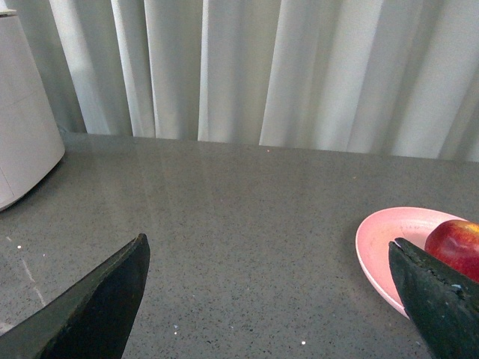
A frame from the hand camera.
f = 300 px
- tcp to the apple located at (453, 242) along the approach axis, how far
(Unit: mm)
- 196 mm
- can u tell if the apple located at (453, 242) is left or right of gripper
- right
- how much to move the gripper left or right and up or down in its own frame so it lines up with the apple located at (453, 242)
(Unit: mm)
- right: 250 mm, down: 170 mm
